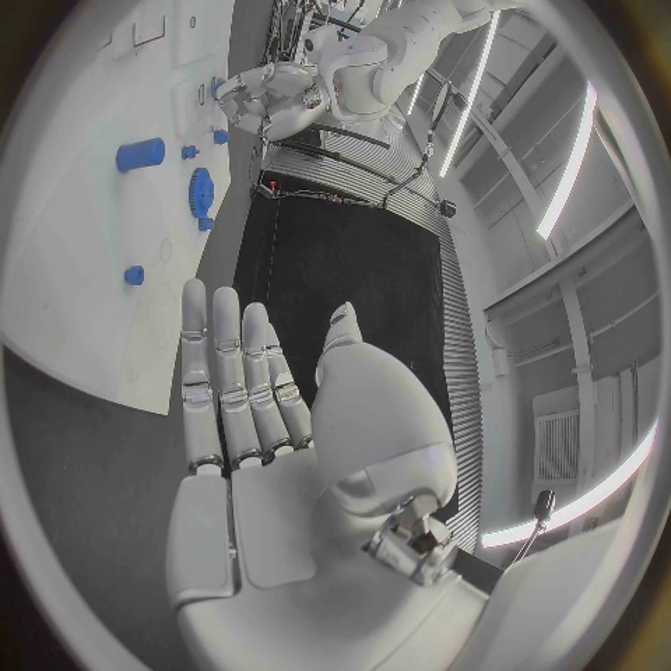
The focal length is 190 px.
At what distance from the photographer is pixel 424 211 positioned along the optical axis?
148.9 centimetres

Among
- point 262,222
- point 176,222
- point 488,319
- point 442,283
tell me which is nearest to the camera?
point 176,222

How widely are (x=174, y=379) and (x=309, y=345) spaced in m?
0.700

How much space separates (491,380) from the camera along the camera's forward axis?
1.448m

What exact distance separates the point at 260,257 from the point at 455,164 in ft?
12.026

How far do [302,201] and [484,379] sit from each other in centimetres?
193.6

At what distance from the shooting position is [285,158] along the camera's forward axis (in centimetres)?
106.0

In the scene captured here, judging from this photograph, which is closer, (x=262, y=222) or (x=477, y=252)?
(x=262, y=222)

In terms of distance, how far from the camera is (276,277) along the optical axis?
890 millimetres

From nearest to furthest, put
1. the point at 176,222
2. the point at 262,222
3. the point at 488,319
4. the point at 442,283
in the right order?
the point at 176,222, the point at 262,222, the point at 442,283, the point at 488,319

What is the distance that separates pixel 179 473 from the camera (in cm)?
21.5

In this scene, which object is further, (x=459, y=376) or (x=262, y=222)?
(x=459, y=376)

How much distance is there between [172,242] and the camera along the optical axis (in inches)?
6.96

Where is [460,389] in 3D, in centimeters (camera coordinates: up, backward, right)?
(-34.5, -127.4, 106.4)

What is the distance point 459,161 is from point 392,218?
2.808 m

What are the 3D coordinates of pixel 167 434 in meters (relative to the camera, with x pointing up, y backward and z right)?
(-0.110, -0.192, -0.225)

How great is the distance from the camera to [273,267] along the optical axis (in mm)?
890

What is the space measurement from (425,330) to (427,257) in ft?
1.418

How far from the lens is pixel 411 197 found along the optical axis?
1460mm

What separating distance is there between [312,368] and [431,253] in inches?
42.82

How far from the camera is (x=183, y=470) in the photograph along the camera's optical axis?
0.229 metres

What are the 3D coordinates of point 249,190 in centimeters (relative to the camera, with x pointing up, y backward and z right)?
(40.0, -54.3, -27.2)
